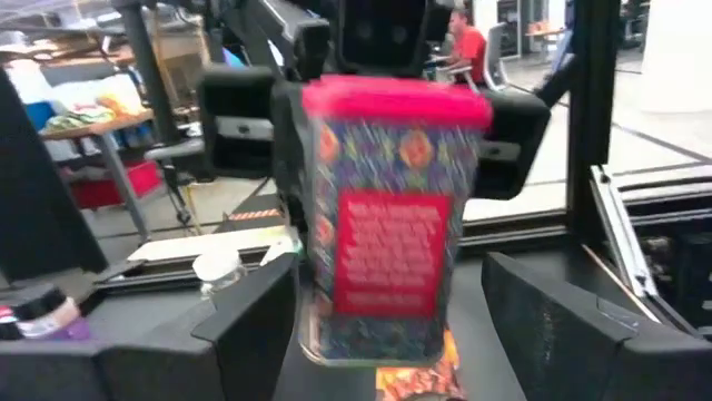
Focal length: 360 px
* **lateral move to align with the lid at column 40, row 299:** left: 13.5 inches
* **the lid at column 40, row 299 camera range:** 14.6 inches
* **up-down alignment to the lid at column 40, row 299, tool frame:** down: 6.5 inches
